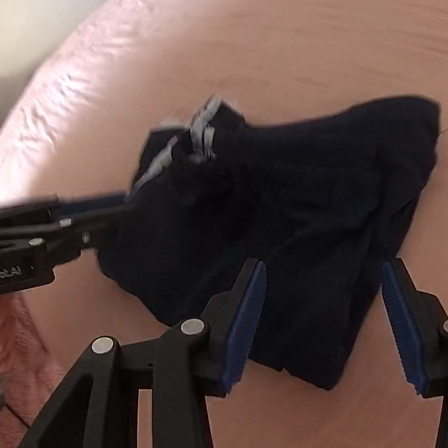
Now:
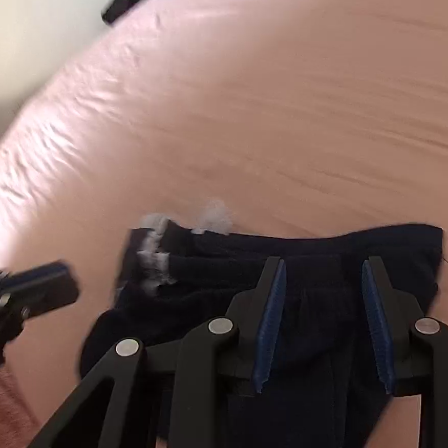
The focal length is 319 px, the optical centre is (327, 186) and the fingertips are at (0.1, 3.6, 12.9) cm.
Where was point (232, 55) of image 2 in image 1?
out of view
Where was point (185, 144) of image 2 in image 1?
[199, 65]
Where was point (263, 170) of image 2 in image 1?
[272, 75]
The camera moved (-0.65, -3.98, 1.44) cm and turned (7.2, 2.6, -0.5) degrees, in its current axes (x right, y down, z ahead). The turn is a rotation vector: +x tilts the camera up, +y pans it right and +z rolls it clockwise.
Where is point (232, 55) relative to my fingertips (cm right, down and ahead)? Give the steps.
In image 1: out of view, so can't triangulate
Depth ≈ 30.4 cm
Right of the camera ≈ -10.0 cm
Down from the camera ≈ -13.7 cm
From the fingertips = (right, down, depth) - fingertips = (-10.0, -13.7, 30.4) - (0.1, 3.6, 12.9) = (-10.1, -17.3, 17.5) cm
Between the fingers? no
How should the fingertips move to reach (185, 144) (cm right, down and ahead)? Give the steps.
In image 1: (199, 65)
Lens distortion: too large to triangulate
Depth ≈ 22.9 cm
Right of the camera ≈ -11.0 cm
Down from the camera ≈ -3.2 cm
From the fingertips = (right, down, depth) - fingertips = (-11.0, -3.2, 22.9) - (0.1, 3.6, 12.9) = (-11.1, -6.8, 10.0) cm
Between the fingers? no
